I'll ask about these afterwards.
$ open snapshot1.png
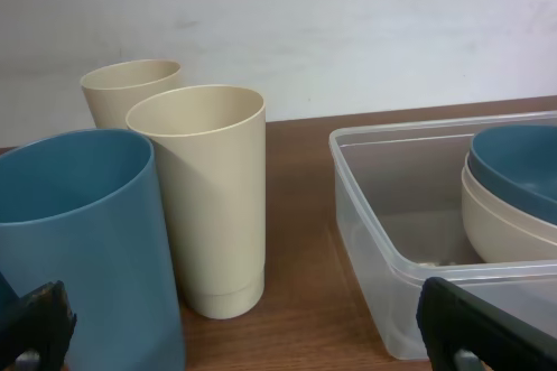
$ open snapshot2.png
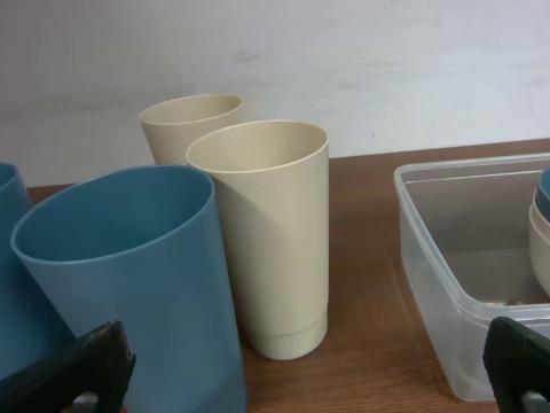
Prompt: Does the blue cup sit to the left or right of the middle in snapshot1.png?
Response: left

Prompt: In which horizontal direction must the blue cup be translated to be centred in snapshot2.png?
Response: right

